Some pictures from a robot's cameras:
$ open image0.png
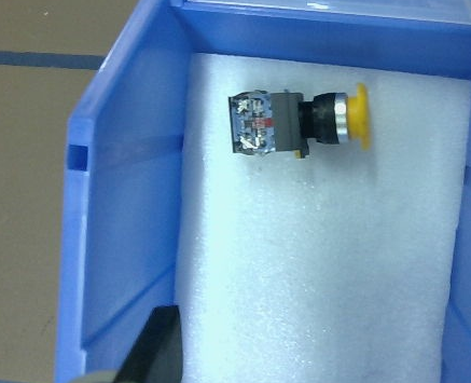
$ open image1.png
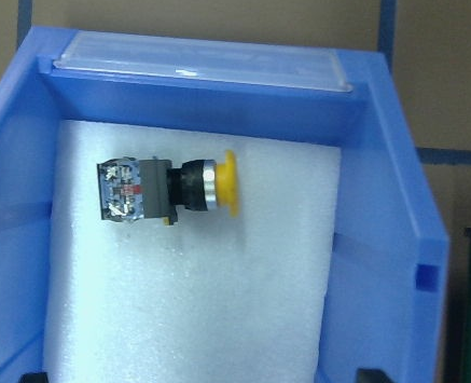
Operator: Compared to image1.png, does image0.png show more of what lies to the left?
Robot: yes
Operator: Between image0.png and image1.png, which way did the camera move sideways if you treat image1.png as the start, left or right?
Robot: left
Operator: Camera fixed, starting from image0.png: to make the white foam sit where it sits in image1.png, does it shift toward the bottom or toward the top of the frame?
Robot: toward the bottom
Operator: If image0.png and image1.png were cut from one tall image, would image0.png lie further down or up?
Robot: down
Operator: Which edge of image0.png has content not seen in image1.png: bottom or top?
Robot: bottom
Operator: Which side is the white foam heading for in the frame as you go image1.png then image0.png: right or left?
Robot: right
